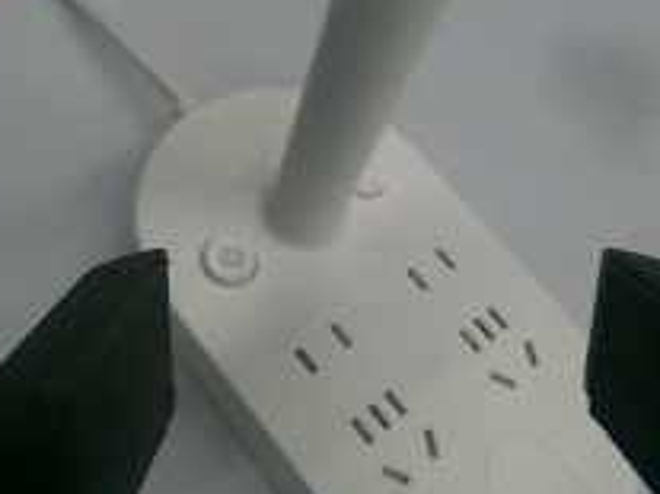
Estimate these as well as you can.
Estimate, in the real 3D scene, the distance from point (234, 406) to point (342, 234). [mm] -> They're about 59 mm apart.
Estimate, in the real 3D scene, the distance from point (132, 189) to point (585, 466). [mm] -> They're about 168 mm apart.
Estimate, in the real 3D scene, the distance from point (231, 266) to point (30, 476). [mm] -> They're about 129 mm apart.
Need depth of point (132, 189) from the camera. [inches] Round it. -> Depth: 9 in.
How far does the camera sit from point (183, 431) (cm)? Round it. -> Its depth is about 20 cm.
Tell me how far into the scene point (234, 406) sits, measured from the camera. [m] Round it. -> 0.19 m, roughly.
